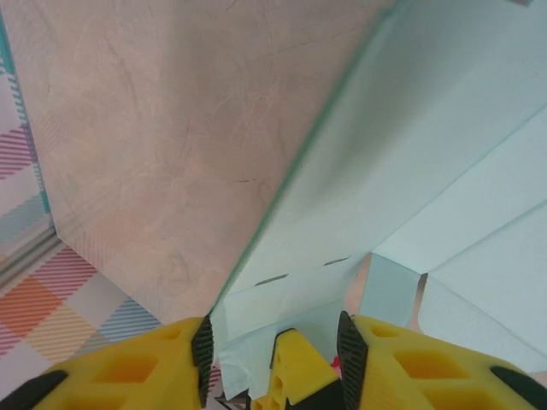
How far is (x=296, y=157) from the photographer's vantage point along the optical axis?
0.721 feet

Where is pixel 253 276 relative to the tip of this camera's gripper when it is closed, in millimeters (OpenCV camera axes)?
(-9, 0, 73)

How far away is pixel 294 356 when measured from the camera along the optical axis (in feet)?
0.657

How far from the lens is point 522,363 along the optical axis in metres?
0.212

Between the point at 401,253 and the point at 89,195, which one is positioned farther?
the point at 89,195

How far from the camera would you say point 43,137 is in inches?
15.80

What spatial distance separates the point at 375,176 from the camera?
0.135 metres

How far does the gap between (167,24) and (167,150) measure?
10.8 cm

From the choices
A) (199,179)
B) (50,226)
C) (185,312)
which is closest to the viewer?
(199,179)

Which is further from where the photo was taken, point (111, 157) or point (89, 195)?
point (89, 195)

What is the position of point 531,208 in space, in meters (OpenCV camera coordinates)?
(0.125, 0.001, 0.159)

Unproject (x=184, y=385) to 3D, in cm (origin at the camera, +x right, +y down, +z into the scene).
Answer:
(-1.7, 3.6, 6.8)

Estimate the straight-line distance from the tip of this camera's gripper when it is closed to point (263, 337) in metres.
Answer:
0.121

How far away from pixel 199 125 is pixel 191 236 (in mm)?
153

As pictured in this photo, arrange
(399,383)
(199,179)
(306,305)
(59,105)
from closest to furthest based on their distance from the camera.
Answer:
(399,383)
(306,305)
(199,179)
(59,105)

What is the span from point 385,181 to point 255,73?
0.103 metres

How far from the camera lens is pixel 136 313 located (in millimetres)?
705

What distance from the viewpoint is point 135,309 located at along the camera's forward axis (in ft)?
2.326

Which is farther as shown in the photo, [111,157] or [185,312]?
[185,312]

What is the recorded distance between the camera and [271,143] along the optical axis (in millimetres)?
223

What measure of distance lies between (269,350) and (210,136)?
153 millimetres

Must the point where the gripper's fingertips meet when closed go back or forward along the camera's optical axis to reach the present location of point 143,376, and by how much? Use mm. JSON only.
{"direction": "back", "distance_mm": 21}

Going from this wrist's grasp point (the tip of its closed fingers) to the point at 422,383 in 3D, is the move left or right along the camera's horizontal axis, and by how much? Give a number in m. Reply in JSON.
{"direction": "right", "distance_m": 0.025}

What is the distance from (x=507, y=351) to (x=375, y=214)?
142 millimetres

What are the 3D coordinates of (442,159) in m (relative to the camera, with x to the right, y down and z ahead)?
(0.074, -0.020, 0.143)

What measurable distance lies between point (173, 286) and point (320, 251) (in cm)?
37.4

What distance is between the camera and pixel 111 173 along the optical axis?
1.210 feet
